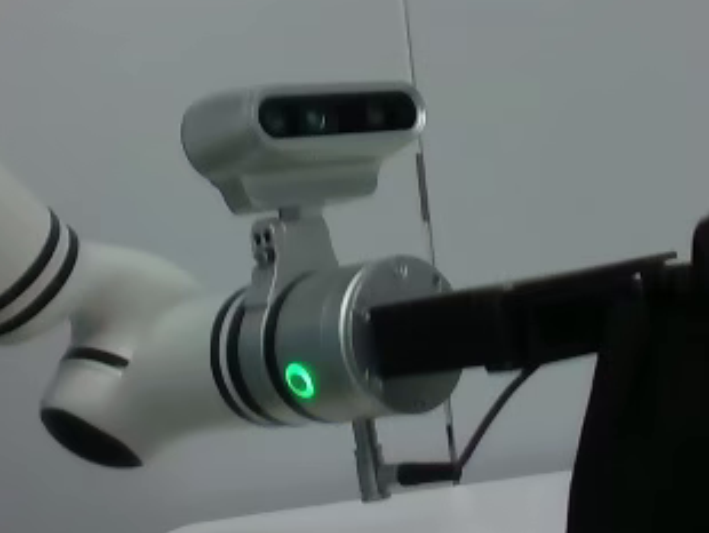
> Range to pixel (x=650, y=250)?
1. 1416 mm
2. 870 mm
2
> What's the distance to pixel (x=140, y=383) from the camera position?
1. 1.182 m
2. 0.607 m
2
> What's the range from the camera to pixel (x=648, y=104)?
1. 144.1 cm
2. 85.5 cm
2
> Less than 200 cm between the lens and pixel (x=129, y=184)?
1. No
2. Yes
2
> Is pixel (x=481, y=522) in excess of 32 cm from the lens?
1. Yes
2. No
1
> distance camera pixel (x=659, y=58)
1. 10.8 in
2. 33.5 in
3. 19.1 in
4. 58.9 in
2
